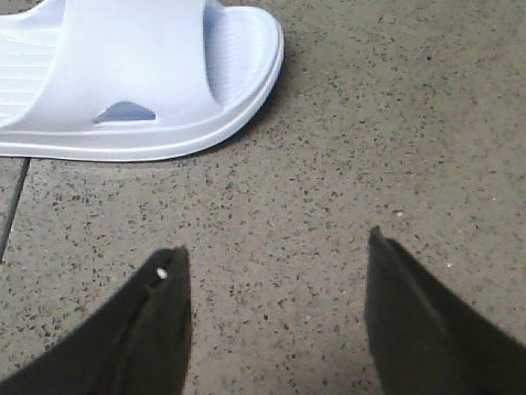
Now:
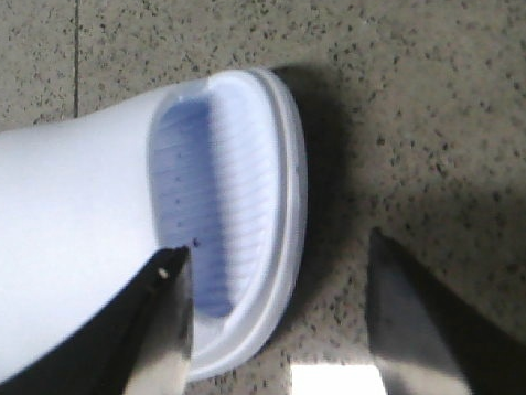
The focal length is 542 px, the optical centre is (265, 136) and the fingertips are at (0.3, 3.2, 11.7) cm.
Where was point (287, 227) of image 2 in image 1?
[261, 92]
